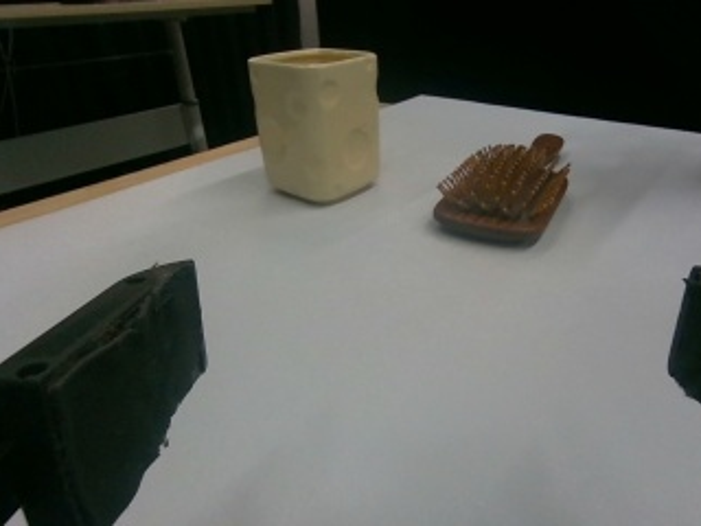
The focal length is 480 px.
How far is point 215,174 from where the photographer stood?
480 mm

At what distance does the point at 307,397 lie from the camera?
21.7 cm

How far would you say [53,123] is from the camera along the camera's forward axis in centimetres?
182.8

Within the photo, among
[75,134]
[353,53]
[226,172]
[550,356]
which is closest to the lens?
[550,356]

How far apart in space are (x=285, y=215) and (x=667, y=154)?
39.9 centimetres

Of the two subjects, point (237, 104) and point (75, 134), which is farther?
point (237, 104)

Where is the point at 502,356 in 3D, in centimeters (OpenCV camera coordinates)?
(7.6, 4.6, 23.1)

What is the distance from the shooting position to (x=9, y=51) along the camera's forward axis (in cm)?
166.3

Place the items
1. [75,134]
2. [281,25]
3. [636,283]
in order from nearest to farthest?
[636,283], [75,134], [281,25]

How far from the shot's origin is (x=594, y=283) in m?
0.28

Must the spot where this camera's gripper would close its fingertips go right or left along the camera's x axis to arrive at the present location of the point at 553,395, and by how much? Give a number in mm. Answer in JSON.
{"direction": "right", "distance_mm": 72}

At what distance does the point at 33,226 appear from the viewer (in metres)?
0.40

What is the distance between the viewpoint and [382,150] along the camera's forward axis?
0.52m

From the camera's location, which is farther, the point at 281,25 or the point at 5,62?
the point at 281,25

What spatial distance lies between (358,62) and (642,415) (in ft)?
0.98

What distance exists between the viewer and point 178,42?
5.289 ft

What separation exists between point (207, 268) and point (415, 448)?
0.635ft

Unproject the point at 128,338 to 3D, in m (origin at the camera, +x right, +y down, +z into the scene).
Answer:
(-0.032, 0.011, 0.071)

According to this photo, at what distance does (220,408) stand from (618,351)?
0.19m

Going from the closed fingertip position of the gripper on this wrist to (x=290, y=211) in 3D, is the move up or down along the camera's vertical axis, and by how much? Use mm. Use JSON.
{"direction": "up", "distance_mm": 50}

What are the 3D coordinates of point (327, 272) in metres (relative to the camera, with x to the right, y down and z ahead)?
(-0.014, 0.006, 0.309)

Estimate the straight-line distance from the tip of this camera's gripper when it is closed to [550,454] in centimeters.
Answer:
11.3

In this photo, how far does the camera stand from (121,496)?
70mm

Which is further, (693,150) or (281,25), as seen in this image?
(281,25)

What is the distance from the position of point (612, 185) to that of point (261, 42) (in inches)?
86.69

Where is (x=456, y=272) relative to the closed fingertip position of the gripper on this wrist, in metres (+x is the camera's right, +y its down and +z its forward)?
(0.049, -0.001, 0.187)

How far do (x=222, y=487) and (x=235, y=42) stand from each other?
233.8 cm
